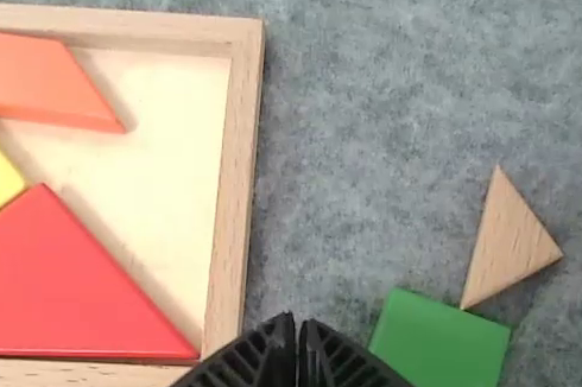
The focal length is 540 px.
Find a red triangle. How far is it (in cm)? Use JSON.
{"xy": [35, 287], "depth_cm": 14.8}
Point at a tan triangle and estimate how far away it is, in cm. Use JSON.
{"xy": [514, 246], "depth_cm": 15.9}
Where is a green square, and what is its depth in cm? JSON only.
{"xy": [447, 349], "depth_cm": 14.8}
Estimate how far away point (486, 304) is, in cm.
15.9
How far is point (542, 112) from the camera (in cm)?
17.9
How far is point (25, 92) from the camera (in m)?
0.17
